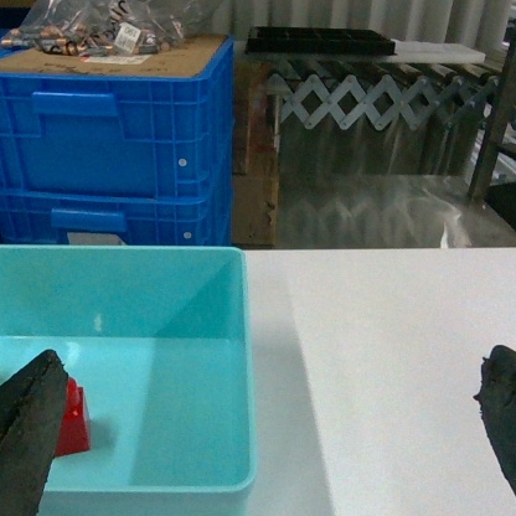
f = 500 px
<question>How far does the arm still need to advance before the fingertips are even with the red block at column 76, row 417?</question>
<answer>6.5 inches</answer>
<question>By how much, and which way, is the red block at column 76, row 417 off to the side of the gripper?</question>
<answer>left: 4.5 inches</answer>
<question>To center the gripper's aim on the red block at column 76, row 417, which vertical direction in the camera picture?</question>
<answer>down</answer>
